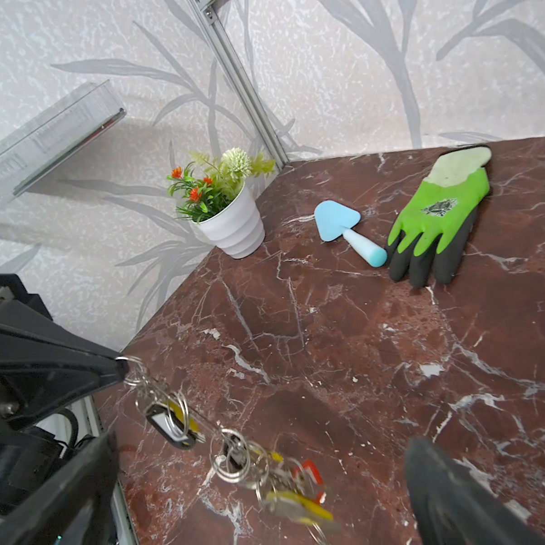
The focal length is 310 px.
- How far away along the pointing direction is the green-and-black work glove from the gripper fingertips?
A. 3.3 inches B. 12.9 inches C. 6.5 inches D. 1.6 inches
- B.
- How far left or right should I steer the arm to line up with the green-and-black work glove?
A. 9.4 inches to the left B. 9.4 inches to the right
- B.
